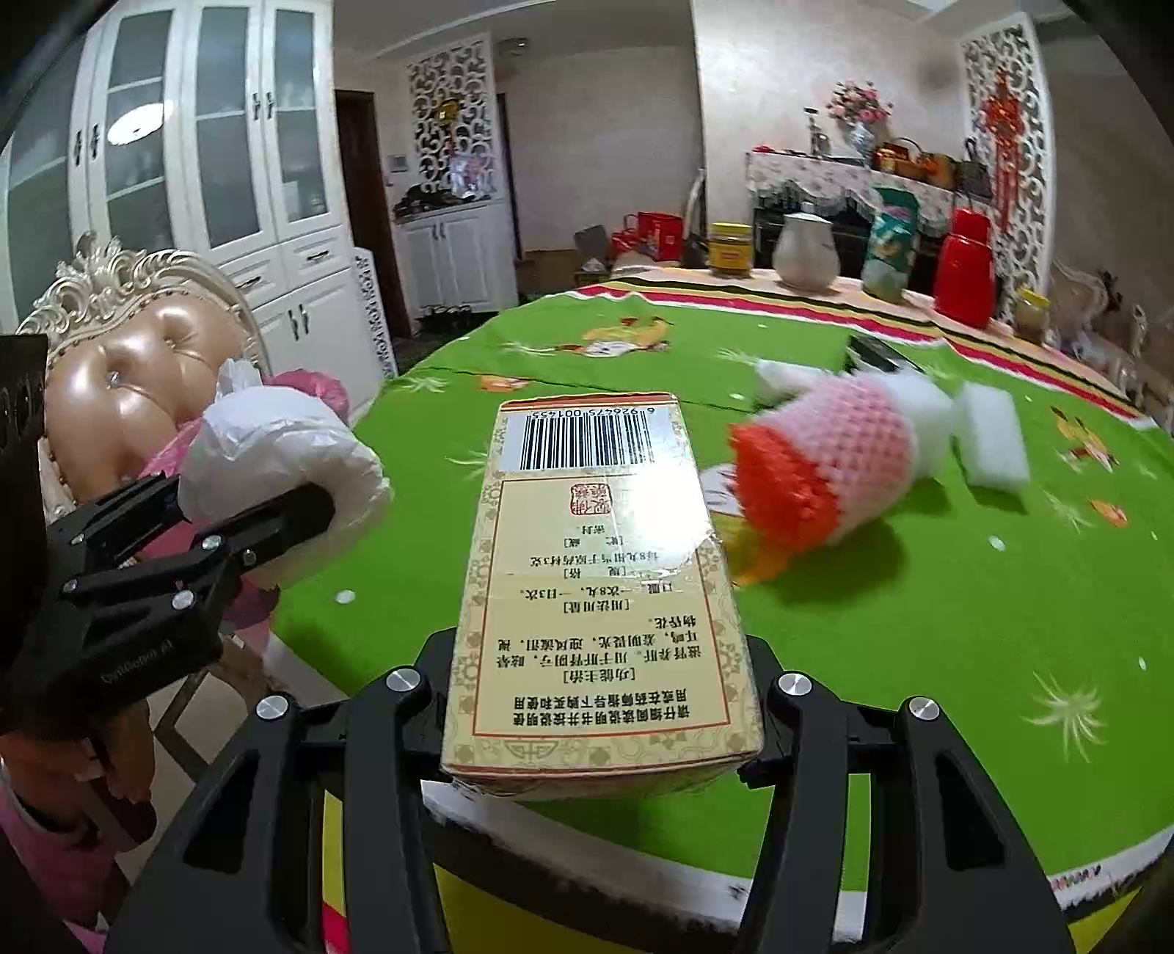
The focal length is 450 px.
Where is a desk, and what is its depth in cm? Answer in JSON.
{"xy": [918, 624], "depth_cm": 16.7}
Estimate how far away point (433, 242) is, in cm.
289.0
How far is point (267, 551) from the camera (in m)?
0.114
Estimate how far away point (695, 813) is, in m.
0.120
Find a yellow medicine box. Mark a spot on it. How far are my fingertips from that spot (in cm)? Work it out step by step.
Where the fingertips would meet: at (594, 610), depth: about 12.9 cm
Yellow medicine box: at (595, 588), depth: about 8.1 cm
Ahead = object depth - fingertip depth = 8.1 - 12.9 = -4.8 cm
Right of the fingertips: about 0.0 cm
Down from the fingertips: about -1.8 cm
Distance = sqrt(ahead^2 + right^2 + down^2) = sqrt((-4.8)^2 + 0.0^2 + (-1.8)^2) = 5.1 cm
